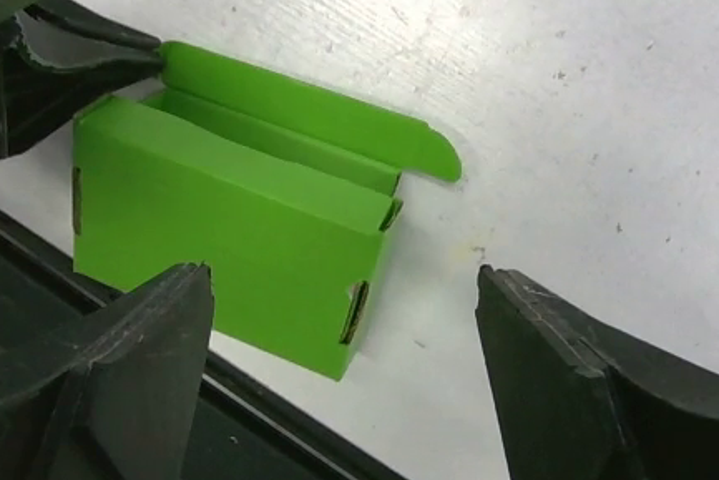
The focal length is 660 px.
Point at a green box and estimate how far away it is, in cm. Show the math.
Position in the image: (254, 173)
Edge pixels: (77, 124), (383, 252)
Apparent size = √((383 - 77)² + (252 - 124)²) = 332 px
True size ≈ 12.7 cm
Distance = focal length · true size / apparent size = 660 · 12.7 / 332 = 25.2 cm
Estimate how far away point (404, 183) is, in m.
0.292
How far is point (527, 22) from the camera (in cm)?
28.5
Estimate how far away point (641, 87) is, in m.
0.280
